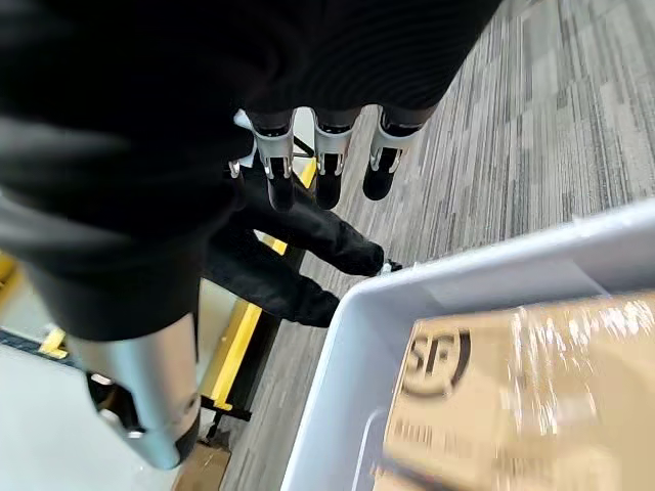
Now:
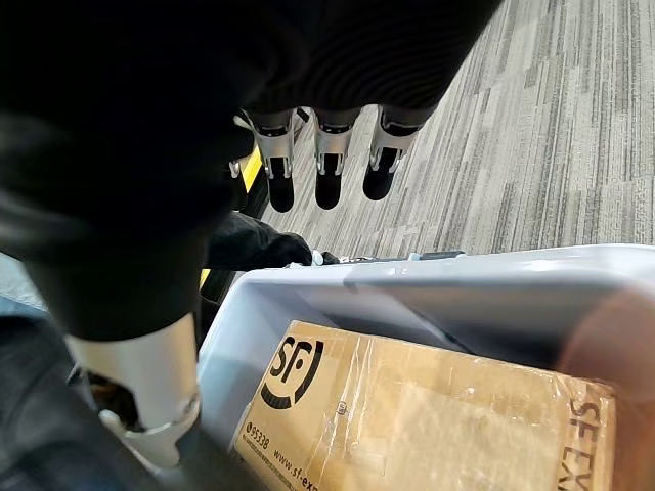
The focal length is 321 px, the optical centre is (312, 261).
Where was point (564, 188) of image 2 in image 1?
[626, 189]
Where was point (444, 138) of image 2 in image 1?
[484, 164]
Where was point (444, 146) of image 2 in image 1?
[486, 171]
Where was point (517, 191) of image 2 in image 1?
[576, 199]
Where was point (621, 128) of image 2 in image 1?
out of view
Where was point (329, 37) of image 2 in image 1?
on the gripper
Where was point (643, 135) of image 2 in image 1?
out of view
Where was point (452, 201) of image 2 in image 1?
[507, 218]
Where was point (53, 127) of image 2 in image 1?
on the gripper
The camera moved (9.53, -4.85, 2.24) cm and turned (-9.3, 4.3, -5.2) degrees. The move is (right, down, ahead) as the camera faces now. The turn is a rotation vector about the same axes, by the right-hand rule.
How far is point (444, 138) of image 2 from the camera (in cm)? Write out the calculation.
Same point in image 1: (484, 164)
Lens distortion: small
With the camera's turn undone = (484, 164) rotated by (9.3, -4.3, 5.2) degrees = (474, 125)
Parallax in x = 474 - 444 = 30 px
Pixels from centre = 474 - 312 = 162 px
Depth = (focal length · move right - pixels from centre · move ahead) / parallax = (321 · 9.53 - 162 · 2.24) / 30 = (3059.13 - 362.88) / 30 = 2696.25 / 30 = 89.9 cm
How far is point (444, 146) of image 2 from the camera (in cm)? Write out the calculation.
Same point in image 1: (486, 171)
Lens distortion: small
With the camera's turn undone = (486, 171) rotated by (9.3, -4.3, 5.2) degrees = (474, 132)
Parallax in x = 474 - 444 = 30 px
Pixels from centre = 474 - 312 = 162 px
Depth = (focal length · move right - pixels from centre · move ahead) / parallax = (321 · 9.53 - 162 · 2.24) / 30 = (3059.13 - 362.88) / 30 = 2696.25 / 30 = 89.9 cm
